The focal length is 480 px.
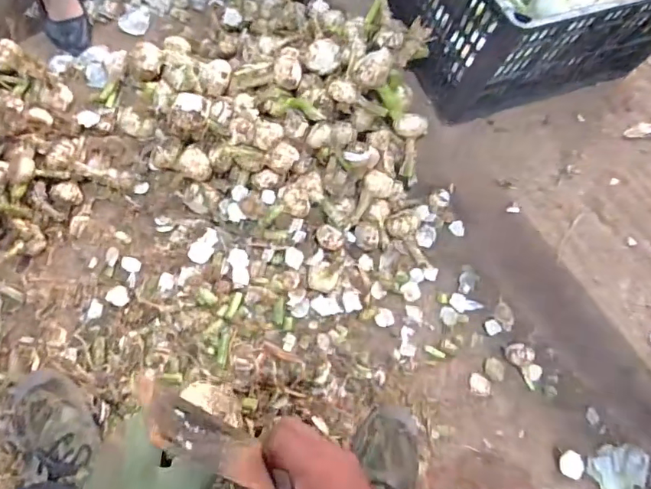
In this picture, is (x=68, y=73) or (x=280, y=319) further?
(x=68, y=73)

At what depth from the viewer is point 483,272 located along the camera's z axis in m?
0.876

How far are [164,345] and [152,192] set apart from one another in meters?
0.267

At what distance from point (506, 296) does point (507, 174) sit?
0.205 m

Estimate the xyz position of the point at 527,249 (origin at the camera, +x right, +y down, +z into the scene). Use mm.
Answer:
(320, 5, 810)

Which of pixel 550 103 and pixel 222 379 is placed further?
pixel 550 103

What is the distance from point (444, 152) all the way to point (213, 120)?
40.6cm

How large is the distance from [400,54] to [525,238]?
1.187 ft

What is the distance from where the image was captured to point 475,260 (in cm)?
88.1

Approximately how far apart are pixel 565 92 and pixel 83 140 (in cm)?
87.1

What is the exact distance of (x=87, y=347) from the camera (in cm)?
72.3

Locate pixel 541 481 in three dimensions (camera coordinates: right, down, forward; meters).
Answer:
(0.322, 0.353, 0.796)

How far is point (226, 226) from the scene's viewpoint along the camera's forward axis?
2.620 feet

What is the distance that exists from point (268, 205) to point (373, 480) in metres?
0.426

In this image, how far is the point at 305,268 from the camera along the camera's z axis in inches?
31.58

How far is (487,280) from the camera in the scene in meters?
0.873

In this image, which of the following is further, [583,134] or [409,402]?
[583,134]

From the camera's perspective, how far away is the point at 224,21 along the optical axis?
3.001 ft

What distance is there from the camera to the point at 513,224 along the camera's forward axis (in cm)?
81.6

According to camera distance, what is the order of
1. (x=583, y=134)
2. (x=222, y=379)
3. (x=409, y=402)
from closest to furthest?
(x=222, y=379), (x=409, y=402), (x=583, y=134)

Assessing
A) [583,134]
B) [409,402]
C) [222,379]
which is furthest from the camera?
[583,134]

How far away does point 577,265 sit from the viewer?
0.791m

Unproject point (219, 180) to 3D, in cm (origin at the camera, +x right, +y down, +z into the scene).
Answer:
(-19.0, -11.5, 83.0)
